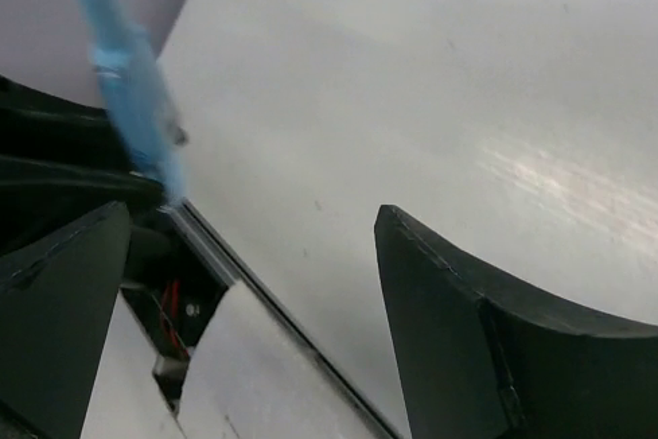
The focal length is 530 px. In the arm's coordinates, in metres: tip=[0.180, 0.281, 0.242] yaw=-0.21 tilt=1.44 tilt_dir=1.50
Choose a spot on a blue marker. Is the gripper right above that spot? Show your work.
Blue marker: pixel (143, 113)
Where the gripper would land: (561, 323)
Offset right in the image: about -0.029 m
Offset up in the image: about 0.039 m
Image right, in the arm's axes = (cos(yaw), sin(yaw)) = (cos(-0.21), sin(-0.21)) = (0.978, -0.208)
Image up, in the arm's axes = (-sin(yaw), cos(yaw)) = (0.208, 0.978)
Move = offset right * image right + offset up * image up = -0.029 * (0.978, -0.208) + 0.039 * (0.208, 0.978) = (-0.020, 0.044) m
New position = tip + move = (0.180, 0.281) + (-0.020, 0.044) = (0.160, 0.325) m
Length of the move = sqrt((-0.020)^2 + 0.044^2) = 0.048 m
Lined up (within 0.02 m)? 0.048 >= 0.02, so no
